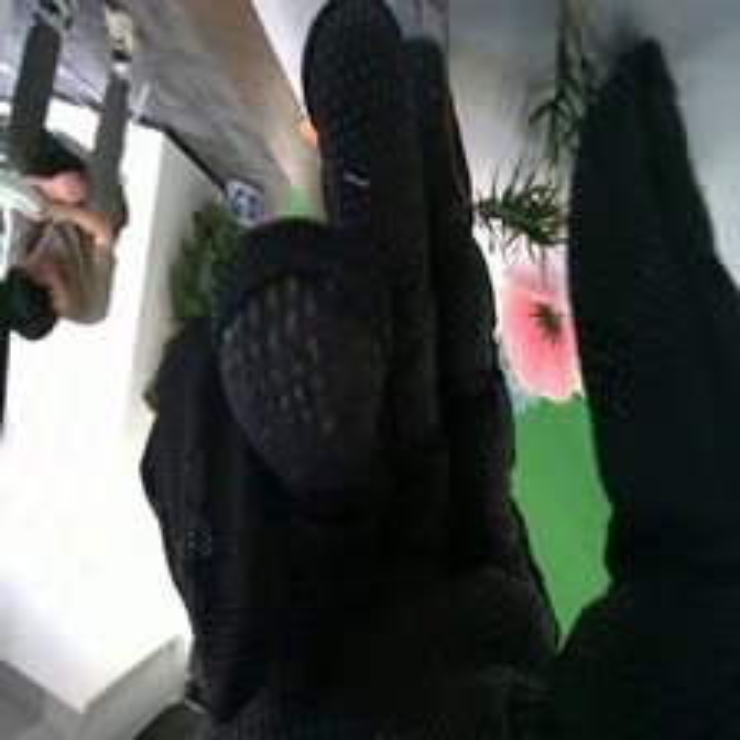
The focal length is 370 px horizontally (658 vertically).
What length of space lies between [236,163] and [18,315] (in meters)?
1.342

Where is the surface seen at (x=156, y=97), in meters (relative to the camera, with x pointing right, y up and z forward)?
(-1.321, 0.926, 2.257)

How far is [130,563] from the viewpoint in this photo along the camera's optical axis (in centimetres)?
267.7

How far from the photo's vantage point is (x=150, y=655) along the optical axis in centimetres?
293.0

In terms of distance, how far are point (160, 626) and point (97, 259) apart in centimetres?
186.7

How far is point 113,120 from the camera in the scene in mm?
1800

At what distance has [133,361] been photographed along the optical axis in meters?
2.515

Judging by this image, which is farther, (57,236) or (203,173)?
(203,173)

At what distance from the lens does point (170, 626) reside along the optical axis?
10.138 feet

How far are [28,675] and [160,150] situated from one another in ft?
7.045

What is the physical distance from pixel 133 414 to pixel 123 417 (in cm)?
7.0

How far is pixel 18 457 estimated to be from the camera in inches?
99.23

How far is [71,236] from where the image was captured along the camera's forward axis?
183.6cm

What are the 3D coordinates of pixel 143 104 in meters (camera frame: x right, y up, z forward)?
(-1.460, 0.941, 2.351)

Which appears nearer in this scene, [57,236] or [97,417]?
[57,236]

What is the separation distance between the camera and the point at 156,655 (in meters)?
2.971
